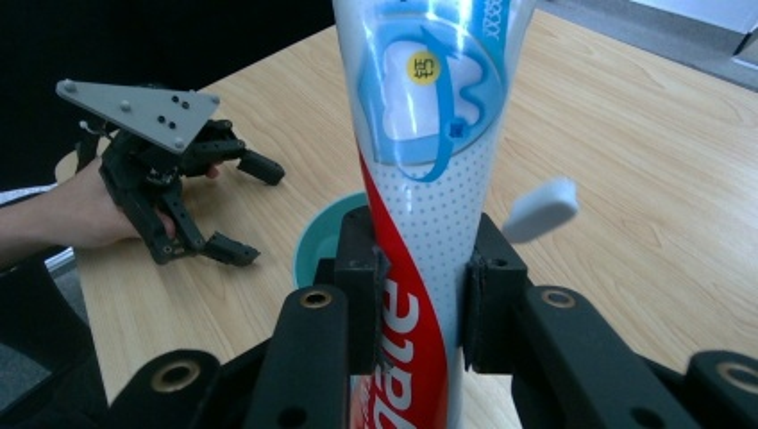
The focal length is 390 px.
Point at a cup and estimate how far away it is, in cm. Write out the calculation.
Pixel: (319, 245)
Opposite edges: (295, 284), (347, 195)
Apparent size = √((347 − 295)² + (284 − 195)²) = 103 px
Physical size ≈ 5.9 cm
Depth = focal length × physical size / apparent size = 390 × 5.9 / 103 = 22.3 cm
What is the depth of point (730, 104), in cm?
35.7
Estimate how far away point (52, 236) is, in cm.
30.9
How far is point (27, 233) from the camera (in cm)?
30.6
